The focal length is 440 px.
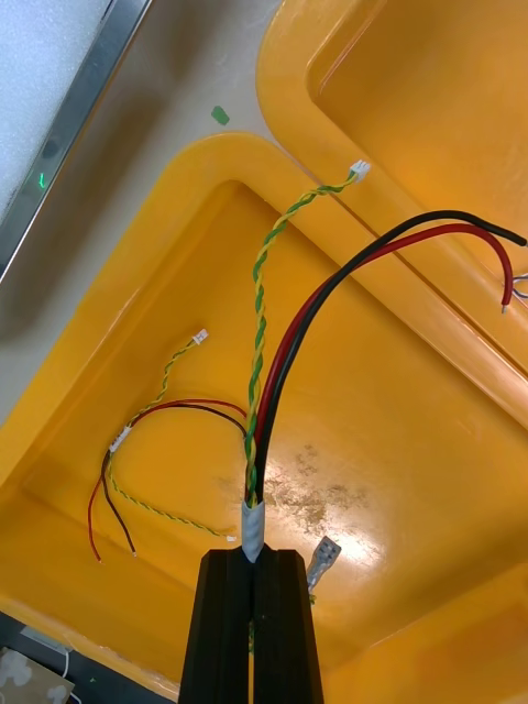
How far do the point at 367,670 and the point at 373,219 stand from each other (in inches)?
14.16

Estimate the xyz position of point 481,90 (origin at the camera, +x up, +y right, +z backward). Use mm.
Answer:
(108, 94, -178)

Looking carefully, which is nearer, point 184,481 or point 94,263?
point 94,263

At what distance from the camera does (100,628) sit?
28.0 cm

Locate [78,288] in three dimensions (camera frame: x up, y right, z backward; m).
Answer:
(0.034, -0.096, -0.236)

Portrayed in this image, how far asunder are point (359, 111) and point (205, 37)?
72 mm

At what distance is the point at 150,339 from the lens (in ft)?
0.80

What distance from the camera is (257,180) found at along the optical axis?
0.14 metres

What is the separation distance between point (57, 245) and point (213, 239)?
84 mm

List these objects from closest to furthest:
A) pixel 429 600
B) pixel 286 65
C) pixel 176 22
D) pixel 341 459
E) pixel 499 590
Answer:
pixel 286 65
pixel 176 22
pixel 341 459
pixel 499 590
pixel 429 600

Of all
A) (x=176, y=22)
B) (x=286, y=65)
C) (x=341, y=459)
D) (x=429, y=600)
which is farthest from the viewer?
(x=429, y=600)

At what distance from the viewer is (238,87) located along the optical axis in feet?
0.62

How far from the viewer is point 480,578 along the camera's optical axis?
0.997 ft

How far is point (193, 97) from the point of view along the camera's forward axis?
192mm

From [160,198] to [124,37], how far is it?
6.5 cm

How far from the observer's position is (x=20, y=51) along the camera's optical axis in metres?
0.18

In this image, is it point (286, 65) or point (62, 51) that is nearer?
point (286, 65)

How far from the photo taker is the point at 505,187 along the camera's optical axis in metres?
0.19

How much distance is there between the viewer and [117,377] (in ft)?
0.84

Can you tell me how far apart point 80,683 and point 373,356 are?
2123mm

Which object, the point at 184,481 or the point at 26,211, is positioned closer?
the point at 26,211

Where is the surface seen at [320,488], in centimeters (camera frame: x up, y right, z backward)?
(-8.8, 4.2, -27.9)

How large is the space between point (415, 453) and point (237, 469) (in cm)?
11.0
